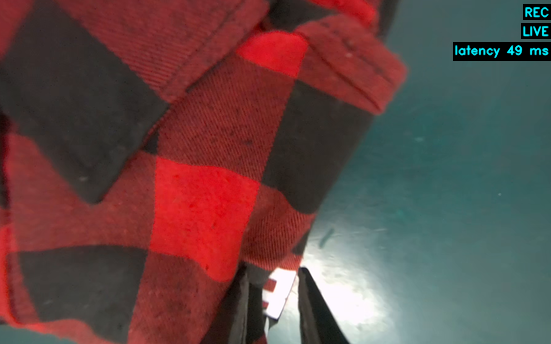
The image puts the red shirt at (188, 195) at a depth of 78 mm.
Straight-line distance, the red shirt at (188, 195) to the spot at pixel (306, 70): 61 mm.
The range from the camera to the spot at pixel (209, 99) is 72 mm.
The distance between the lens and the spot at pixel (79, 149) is 70 mm.
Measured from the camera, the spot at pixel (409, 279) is 111 mm away.
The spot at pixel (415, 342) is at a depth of 120 mm.
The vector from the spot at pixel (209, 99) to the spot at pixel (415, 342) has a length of 162 mm.
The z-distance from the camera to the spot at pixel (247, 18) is 72 mm.
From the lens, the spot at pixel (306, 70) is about 74 mm away.
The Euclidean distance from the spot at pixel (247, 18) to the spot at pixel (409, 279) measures 137 mm.
